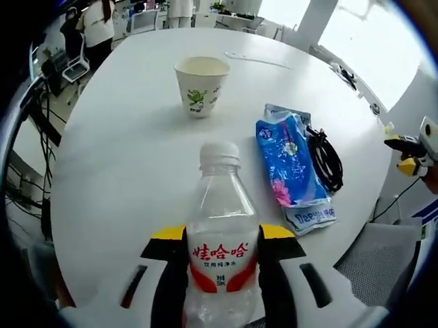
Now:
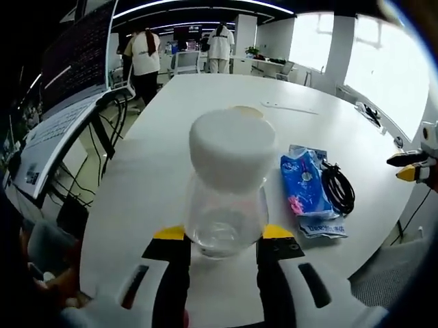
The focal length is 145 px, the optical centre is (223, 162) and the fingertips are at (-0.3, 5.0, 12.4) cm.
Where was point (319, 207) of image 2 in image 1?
[309, 192]
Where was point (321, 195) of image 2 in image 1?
[311, 175]
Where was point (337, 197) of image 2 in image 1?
[325, 172]
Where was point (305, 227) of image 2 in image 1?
[293, 219]
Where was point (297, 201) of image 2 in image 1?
[283, 186]
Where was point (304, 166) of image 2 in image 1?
[287, 134]
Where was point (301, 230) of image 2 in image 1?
[288, 223]
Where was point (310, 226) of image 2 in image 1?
[298, 215]
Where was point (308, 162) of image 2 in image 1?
[293, 130]
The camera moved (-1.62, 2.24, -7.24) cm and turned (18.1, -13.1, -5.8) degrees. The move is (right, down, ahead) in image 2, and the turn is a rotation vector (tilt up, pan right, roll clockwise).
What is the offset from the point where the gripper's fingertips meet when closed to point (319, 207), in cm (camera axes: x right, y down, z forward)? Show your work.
In image 1: (309, 192)
Lens distortion: noticeable, but triangulation still works here
With the camera's turn undone = (309, 192) rotated by (-18.1, 13.1, 5.8) degrees = (374, 273)
Parallax in y = 273 - 207 = 66 px
Pixels from centre = 273 - 162 = 111 px
Depth = (focal length * move down - pixels from centre * move ahead) / parallax = (145 * 2.24 - 111 * (-7.24)) / 66 = (324.8 - (-803.64)) / 66 = 1128.44 / 66 = 17.1 cm
Right of the camera ≈ 14.1 cm
Down from the camera ≈ 6.6 cm
Offset = (right, down, depth) - fingertips = (14.1, 6.6, 17.1) - (-0.3, 5.0, 12.4) = (14.4, 1.6, 4.7) cm
If I closed now, would that point be between the fingertips? no
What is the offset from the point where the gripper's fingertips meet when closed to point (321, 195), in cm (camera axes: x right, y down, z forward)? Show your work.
In image 1: (311, 175)
Lens distortion: too large to triangulate
Depth ≈ 19.3 cm
Right of the camera ≈ 16.0 cm
Down from the camera ≈ 5.4 cm
Offset = (right, down, depth) - fingertips = (16.0, 5.4, 19.3) - (-0.3, 5.0, 12.4) = (16.3, 0.4, 6.9) cm
If I closed now, would that point be between the fingertips? no
